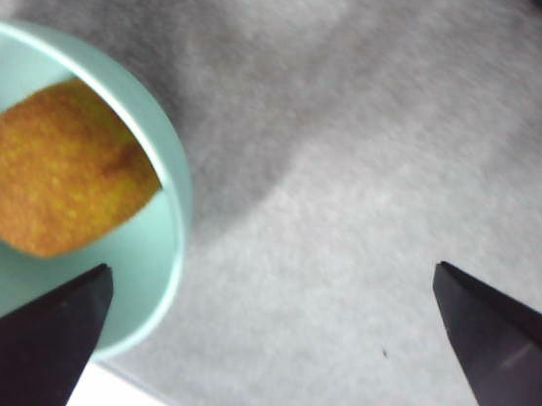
### In a straight line, how far is the bowl at pixel (x=173, y=183) from the fingertips?
a: 1.6in
b: 2.8in
a

### How far do I need to slide sideways to line up with the golden fruit at pixel (x=56, y=168)?
a: right: 2.8in
b: left: 2.8in
b

### What's the forward offset of the golden fruit at pixel (x=56, y=168) from the fingertips along the tool axis?
a: 1.1in
b: 1.6in
a

### How far do you have to raise or lower the gripper, in its own frame, to point straight at the golden fruit at pixel (x=56, y=168)?
a: down: 0.9in
b: up: 0.9in
b

